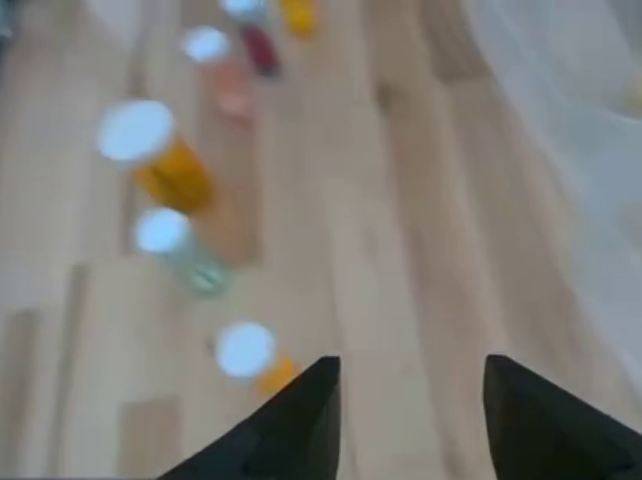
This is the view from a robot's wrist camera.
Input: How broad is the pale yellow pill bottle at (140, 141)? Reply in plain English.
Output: The physical width of the pale yellow pill bottle at (140, 141) comes out to 0.038 meters.
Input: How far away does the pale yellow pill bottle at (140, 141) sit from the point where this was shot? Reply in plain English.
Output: Along the camera's viewing axis, the pale yellow pill bottle at (140, 141) is 0.292 meters out.
